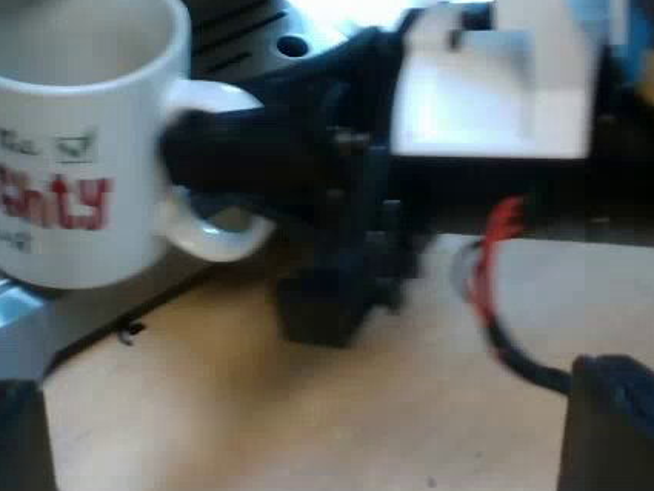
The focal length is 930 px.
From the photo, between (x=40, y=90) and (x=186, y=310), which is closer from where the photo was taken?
(x=40, y=90)

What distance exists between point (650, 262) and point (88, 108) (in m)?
0.321

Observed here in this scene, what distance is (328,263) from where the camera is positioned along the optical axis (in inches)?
9.57

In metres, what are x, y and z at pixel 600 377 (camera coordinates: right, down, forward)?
(0.031, 0.015, 0.109)

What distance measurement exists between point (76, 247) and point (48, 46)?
77mm

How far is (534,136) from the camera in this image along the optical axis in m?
0.252

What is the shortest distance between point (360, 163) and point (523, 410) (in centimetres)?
19.6

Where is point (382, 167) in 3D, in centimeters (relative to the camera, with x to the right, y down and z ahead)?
(1.5, -2.2, 25.7)

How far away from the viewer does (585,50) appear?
0.785 ft

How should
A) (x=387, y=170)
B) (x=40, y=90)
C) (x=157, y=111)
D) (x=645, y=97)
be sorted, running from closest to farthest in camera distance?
(x=645, y=97) → (x=387, y=170) → (x=40, y=90) → (x=157, y=111)

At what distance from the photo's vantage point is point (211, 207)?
1.162 feet

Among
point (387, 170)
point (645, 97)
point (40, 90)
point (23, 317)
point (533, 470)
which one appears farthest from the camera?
point (533, 470)

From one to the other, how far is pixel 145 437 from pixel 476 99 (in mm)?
203

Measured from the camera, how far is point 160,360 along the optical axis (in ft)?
1.322

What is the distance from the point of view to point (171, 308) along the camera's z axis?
42.2 cm

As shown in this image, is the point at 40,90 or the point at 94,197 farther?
the point at 94,197

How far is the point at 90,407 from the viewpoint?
38.2 cm

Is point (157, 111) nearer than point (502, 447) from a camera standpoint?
Yes

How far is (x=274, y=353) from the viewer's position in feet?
1.364

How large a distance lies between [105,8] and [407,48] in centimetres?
13.4

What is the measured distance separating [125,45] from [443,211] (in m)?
0.148

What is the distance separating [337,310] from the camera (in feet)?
0.774

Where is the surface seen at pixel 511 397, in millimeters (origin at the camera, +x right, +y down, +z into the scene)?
(82, 68, 422)
